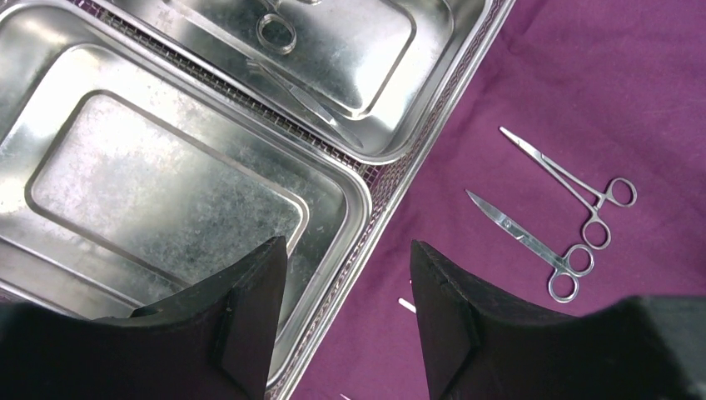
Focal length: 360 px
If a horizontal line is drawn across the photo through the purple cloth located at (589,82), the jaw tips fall below it.
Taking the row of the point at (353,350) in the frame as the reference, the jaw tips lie above it.
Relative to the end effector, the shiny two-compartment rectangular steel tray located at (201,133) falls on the left.
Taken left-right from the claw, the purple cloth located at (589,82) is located 0.207 m to the right.
